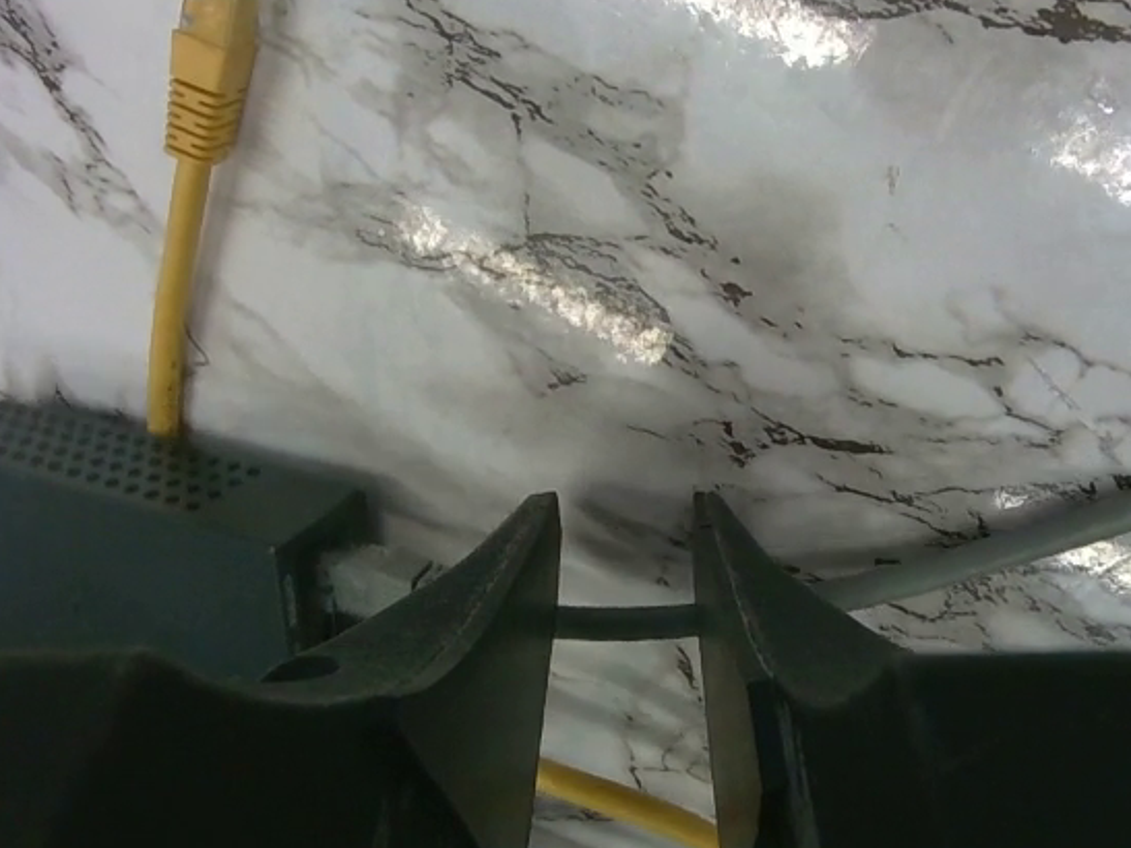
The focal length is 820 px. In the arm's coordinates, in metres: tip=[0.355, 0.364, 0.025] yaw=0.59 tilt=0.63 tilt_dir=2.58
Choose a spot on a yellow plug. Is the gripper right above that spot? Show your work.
Yellow plug: at (211, 58)
Going straight down, the gripper lands at: (634, 497)
Error right in the image ≈ -0.069 m
Error up in the image ≈ 0.079 m
Image right, in the arm's axes = (cos(yaw), sin(yaw)) = (cos(0.59), sin(0.59)) = (0.831, 0.556)
Image up, in the arm's axes = (-sin(yaw), cos(yaw)) = (-0.556, 0.831)
Move = error right · image right + error up · image up = -0.069 · (0.831, 0.556) + 0.079 · (-0.556, 0.831) = (-0.101, 0.027) m
Target = tip + move = (0.355, 0.364) + (-0.101, 0.027) = (0.254, 0.391) m
Length of the move = √((-0.101)² + 0.027²) = 0.105 m
Lined up (within 0.02 m)? 0.105 ≥ 0.02, so no
